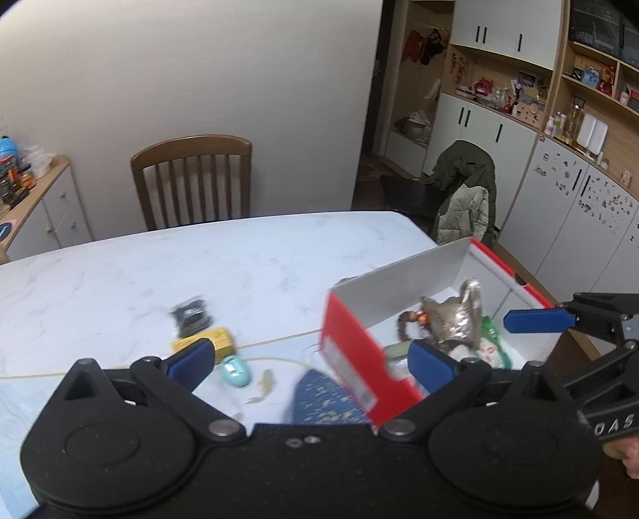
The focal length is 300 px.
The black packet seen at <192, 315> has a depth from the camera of 36.3 centimeters.
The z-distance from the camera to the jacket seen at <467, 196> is 121.5 centimeters.
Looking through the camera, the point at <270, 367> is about 35.1 centimeters away.
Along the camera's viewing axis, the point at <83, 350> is 31.8 centimeters out.
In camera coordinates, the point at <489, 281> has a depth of 41.5 centimeters.
